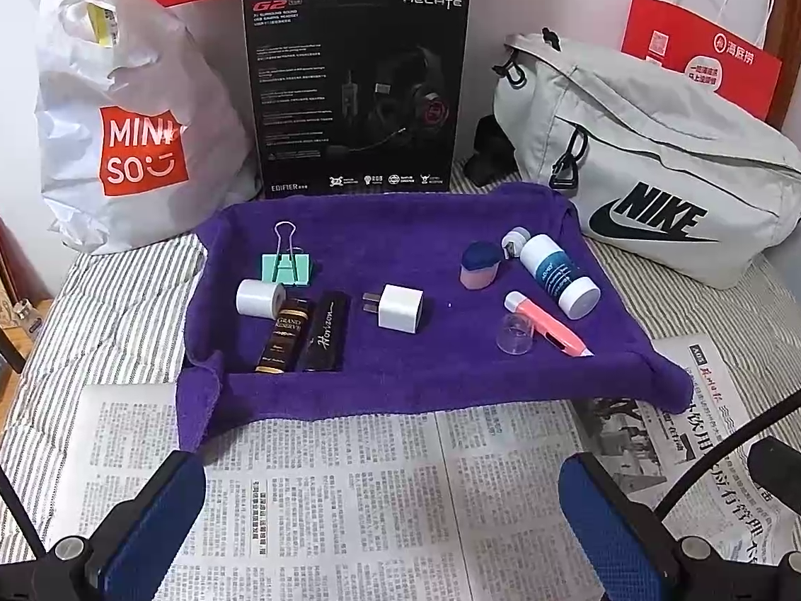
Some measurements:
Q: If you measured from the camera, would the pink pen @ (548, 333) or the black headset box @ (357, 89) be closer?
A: The pink pen
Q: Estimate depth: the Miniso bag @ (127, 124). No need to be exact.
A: About 30 cm
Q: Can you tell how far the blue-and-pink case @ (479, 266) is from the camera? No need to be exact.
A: About 34 cm
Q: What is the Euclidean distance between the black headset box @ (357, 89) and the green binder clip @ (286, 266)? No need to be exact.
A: About 19 cm
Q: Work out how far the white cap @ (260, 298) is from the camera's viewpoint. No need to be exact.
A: About 32 cm
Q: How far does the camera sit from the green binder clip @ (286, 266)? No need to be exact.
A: About 36 cm
